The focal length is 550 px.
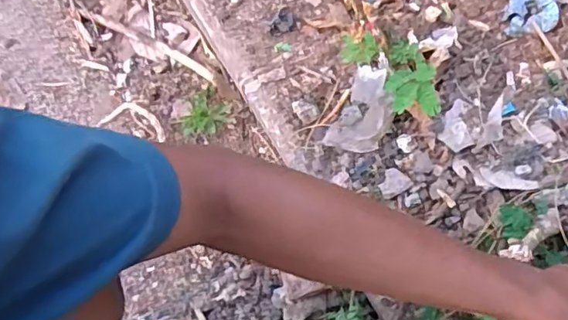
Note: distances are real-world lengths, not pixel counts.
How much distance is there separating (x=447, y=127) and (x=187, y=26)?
411 mm

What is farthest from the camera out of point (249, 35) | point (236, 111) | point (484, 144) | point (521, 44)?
point (236, 111)

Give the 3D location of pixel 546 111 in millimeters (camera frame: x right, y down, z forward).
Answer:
(273, -49, 532)

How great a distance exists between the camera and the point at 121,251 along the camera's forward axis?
0.280m

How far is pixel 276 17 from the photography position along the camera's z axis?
62.7 cm

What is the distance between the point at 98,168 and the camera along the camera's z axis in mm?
279

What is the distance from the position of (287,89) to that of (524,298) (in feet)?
1.112

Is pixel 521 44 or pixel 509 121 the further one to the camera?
pixel 521 44

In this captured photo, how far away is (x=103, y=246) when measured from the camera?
0.273 m

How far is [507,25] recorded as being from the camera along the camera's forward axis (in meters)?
0.581

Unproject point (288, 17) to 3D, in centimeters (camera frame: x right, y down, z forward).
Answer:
(0.6, -16.7, 63.0)

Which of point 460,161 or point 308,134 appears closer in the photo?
point 460,161

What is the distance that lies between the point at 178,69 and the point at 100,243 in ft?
1.685

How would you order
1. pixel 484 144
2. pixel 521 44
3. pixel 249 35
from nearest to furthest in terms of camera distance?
pixel 484 144, pixel 521 44, pixel 249 35

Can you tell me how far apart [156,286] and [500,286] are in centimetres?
42.5

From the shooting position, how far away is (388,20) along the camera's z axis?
0.609 metres

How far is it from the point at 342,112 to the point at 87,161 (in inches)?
13.30

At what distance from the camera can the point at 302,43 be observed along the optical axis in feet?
2.040

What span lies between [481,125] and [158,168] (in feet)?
1.089

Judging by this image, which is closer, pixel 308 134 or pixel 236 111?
pixel 308 134

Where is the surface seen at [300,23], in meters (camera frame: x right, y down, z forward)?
(0.020, -0.159, 0.627)

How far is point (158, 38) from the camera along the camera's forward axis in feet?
2.571

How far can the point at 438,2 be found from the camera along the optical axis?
1.962 ft
